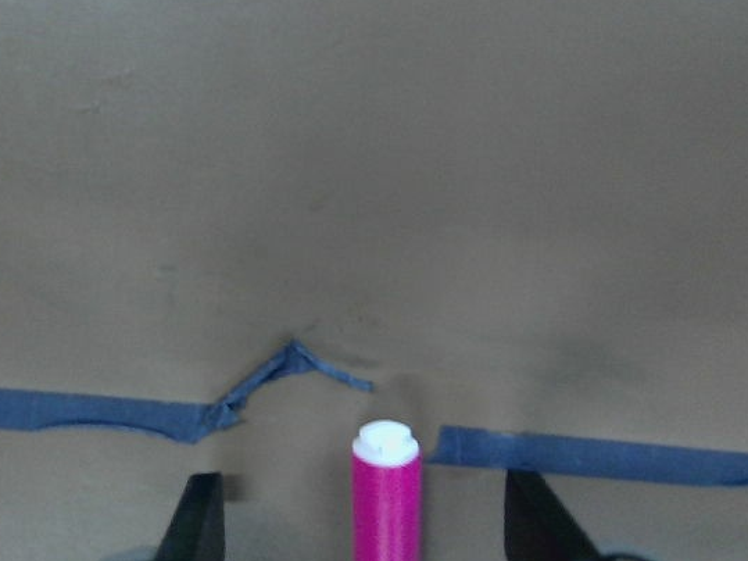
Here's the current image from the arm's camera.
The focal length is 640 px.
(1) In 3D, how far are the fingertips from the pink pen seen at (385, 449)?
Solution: roughly 25 mm
